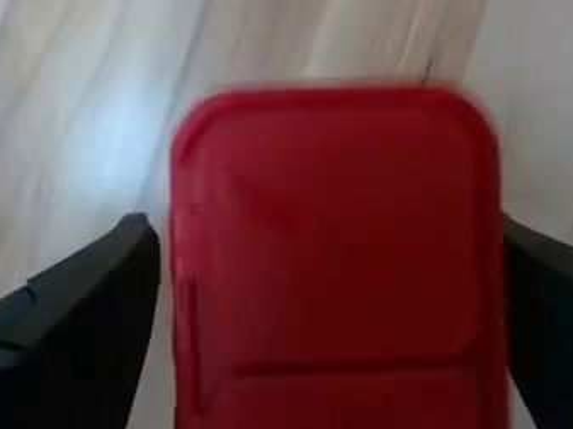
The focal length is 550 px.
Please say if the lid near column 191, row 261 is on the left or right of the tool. left
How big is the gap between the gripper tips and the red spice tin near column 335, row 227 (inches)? 1.1 inches
